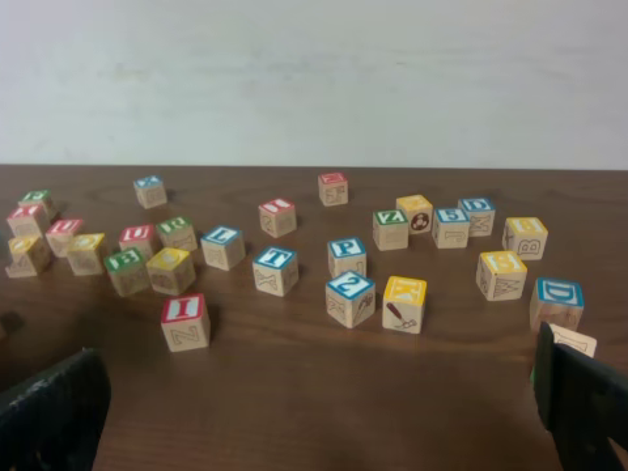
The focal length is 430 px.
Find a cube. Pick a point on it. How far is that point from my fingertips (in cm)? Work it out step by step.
Where the fingertips would meet: at (318, 389), depth: about 9.5 cm
Cube: at (351, 289), depth: about 33.5 cm
Forward = object depth - fingertip depth = 33.5 - 9.5 = 24.0 cm
Right of the fingertips: about 2.6 cm
Down from the fingertips: about 0.9 cm
Total distance = sqrt(forward^2 + right^2 + down^2) = sqrt(24.0^2 + 2.6^2 + 0.9^2) = 24.2 cm
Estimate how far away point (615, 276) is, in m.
0.39
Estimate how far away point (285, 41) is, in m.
0.55
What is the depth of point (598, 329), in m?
0.33
